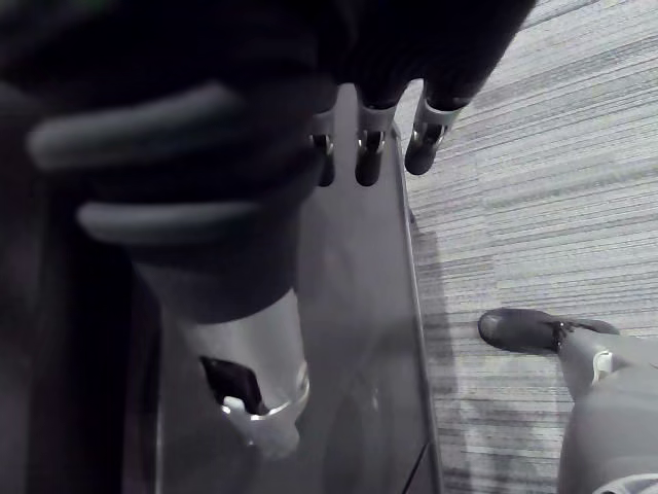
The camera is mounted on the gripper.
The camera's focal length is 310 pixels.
Q: Which sits closer to the camera, the spot at pixel <455, 281> or the spot at pixel <359, 171>, in this frame? Reply in plain English.
A: The spot at pixel <359, 171>, by the look of it.
Q: Q: distance between the spot at pixel <595, 120> and the spot at pixel <455, 281>? Reply in plain English.
A: Just about 0.365 m.
Q: How much distance lies between the spot at pixel <190, 394> and the spot at pixel <359, 171>, point to point? Reply in plain English.
A: I'd say 0.142 m.
